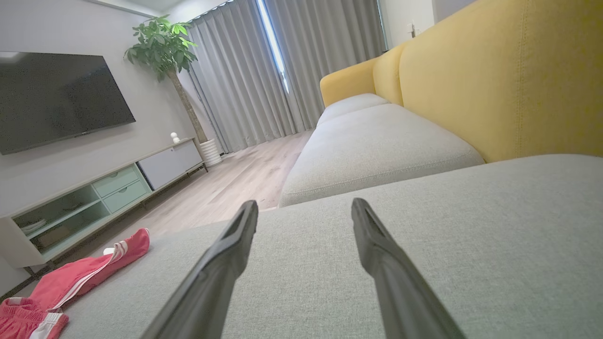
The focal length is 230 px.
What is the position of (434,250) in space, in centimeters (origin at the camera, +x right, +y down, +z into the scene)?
(14.7, 6.9, 25.6)

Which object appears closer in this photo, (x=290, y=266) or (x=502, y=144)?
(x=290, y=266)

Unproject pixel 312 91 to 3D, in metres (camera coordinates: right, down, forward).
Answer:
(0.164, -1.482, 3.544)

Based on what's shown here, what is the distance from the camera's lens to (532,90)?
1.444 ft

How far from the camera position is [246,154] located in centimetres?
345.6

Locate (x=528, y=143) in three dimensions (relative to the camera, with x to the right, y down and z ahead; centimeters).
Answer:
(48.8, -9.7, 48.2)

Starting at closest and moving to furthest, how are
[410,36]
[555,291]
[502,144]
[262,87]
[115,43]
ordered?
1. [555,291]
2. [502,144]
3. [410,36]
4. [115,43]
5. [262,87]

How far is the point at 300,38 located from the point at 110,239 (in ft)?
10.883

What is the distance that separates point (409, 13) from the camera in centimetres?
187.7

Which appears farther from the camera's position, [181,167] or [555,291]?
[181,167]

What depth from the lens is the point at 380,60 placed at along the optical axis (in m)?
1.973

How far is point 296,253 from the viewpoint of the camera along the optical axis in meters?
0.322

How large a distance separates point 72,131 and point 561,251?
2880mm

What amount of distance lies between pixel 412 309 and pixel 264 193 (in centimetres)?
173.0

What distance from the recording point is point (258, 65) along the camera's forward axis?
3.519 m

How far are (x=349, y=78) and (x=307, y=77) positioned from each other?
1.074 metres

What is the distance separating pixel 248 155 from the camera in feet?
10.892

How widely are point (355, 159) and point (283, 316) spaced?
0.517 metres

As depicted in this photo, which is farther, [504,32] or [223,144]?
[223,144]

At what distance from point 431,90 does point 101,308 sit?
1.152 meters

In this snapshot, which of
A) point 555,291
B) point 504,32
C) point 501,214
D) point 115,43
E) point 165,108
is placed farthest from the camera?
point 165,108

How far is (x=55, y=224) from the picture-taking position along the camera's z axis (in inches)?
60.89

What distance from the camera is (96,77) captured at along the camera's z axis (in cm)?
221.3
